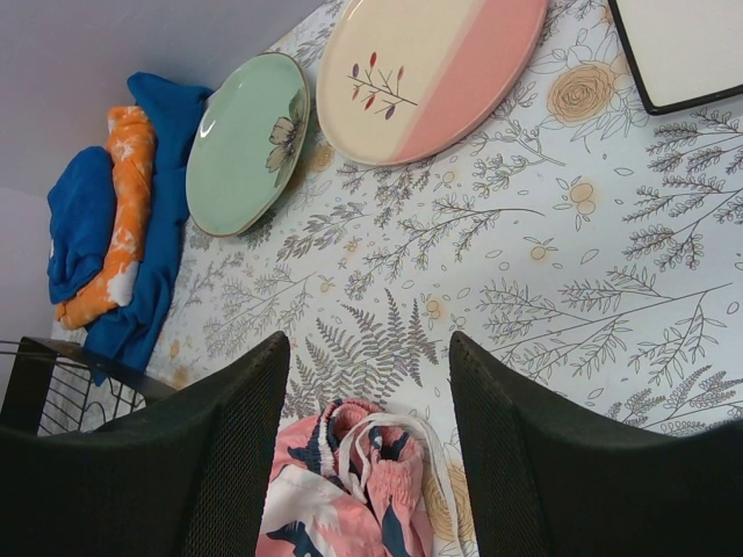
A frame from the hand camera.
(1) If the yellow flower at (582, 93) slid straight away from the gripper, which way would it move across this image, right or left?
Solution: right
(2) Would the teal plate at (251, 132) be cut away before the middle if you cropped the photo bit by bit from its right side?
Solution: no
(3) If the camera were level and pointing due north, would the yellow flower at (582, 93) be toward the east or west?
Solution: east
